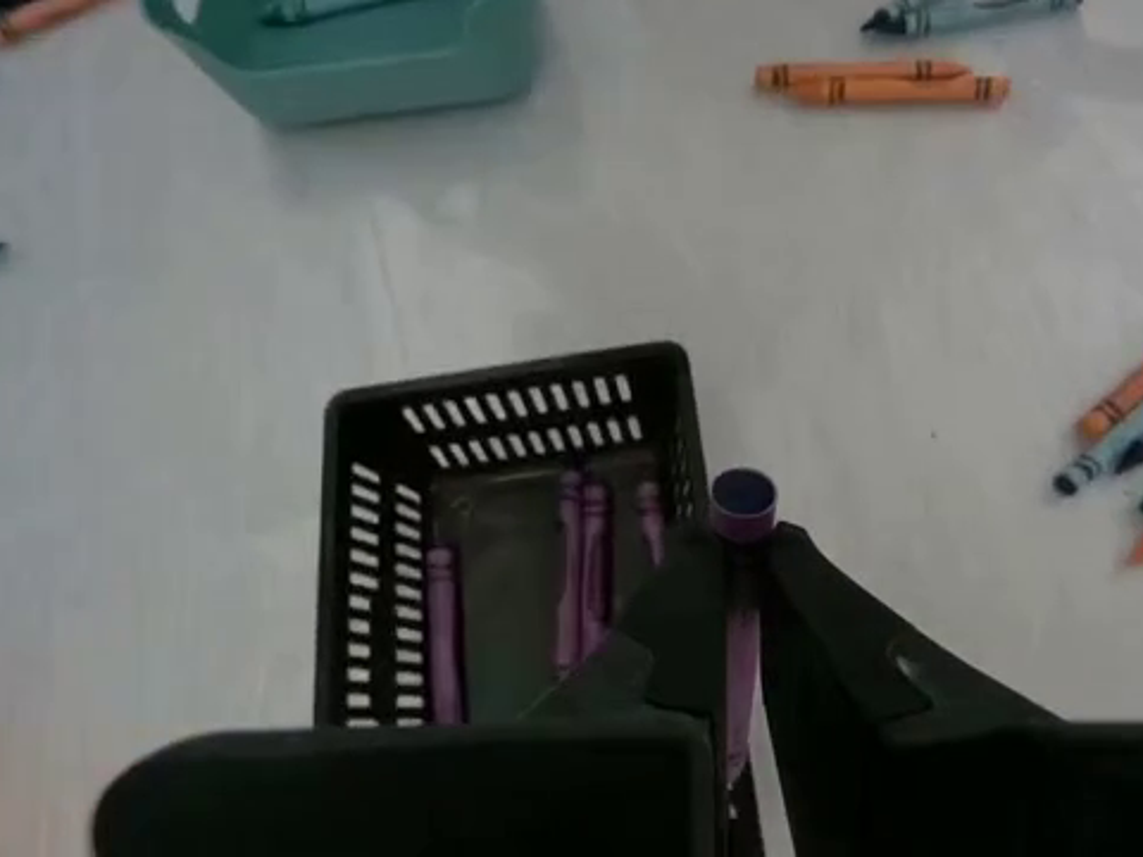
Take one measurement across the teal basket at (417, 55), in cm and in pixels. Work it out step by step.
Actual span ≈ 13.6 cm
Edge pixels: (196, 63), (534, 63)
Span in the image = 534 − 196 = 338 px
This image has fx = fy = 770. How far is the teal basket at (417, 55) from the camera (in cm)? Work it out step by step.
Depth = focal length × actual span / span in the image = 770 × 13.6 / 338 = 31.0 cm
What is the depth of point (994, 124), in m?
0.329
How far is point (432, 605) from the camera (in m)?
0.257
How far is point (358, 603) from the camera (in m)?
0.227
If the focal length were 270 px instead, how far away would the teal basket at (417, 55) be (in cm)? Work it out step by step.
Depth = focal length × actual span / span in the image = 270 × 13.6 / 338 = 10.9 cm
